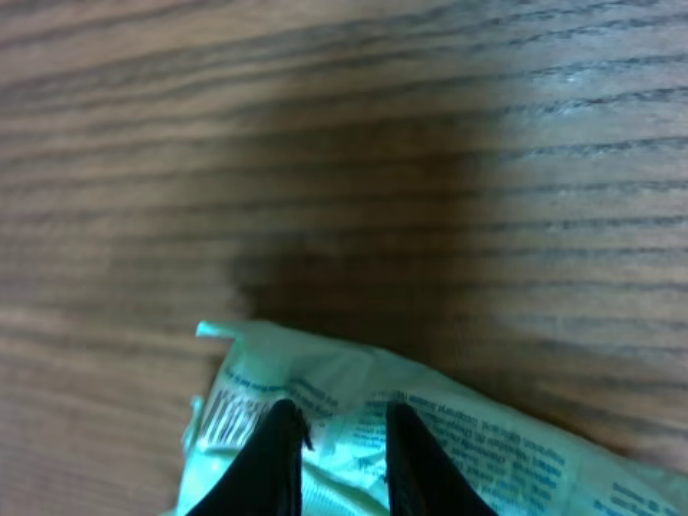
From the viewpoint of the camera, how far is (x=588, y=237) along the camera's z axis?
95 mm

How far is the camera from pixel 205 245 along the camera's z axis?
11.4 centimetres

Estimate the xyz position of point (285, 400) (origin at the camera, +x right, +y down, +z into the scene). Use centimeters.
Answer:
(-1.1, 2.8, 9.2)

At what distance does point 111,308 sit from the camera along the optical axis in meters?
0.124

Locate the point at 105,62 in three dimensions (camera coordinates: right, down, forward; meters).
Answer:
(-0.055, -0.045, 0.108)

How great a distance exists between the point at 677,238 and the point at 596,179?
0.020 meters

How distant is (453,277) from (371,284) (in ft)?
0.061

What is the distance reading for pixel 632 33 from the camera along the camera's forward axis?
0.085 m

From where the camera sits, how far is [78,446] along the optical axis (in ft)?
0.453

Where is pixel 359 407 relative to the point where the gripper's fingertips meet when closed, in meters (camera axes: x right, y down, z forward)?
(0.001, -0.004, 0.001)

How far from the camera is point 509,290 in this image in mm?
101

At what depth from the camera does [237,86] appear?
0.103 meters

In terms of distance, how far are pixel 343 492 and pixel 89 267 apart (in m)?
0.085

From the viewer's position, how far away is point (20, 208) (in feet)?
0.402

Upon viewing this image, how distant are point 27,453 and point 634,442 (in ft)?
0.550

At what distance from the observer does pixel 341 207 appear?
10.4 cm

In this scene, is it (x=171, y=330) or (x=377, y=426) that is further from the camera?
(x=171, y=330)

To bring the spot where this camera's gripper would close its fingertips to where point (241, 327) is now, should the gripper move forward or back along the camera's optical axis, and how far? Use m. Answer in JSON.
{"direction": "forward", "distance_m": 0.017}

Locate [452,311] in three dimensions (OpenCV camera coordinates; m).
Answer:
(0.025, 0.012, 0.105)

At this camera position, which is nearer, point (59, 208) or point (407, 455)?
point (407, 455)

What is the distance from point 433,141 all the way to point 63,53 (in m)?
0.089

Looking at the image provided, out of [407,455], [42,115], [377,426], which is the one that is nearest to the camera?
[407,455]

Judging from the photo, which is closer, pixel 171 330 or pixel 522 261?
pixel 522 261

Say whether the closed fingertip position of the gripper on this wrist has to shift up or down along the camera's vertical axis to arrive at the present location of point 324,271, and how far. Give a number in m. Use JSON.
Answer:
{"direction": "up", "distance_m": 0.031}

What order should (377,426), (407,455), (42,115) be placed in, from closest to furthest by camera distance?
(407,455)
(377,426)
(42,115)

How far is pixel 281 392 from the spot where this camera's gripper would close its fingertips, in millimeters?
18

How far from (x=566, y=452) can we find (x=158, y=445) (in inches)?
4.17
